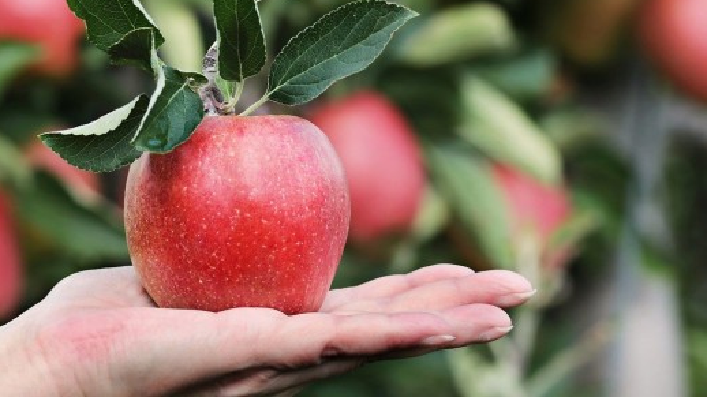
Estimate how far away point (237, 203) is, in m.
1.109
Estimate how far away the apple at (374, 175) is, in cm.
146.9
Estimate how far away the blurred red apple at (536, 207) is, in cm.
155.9
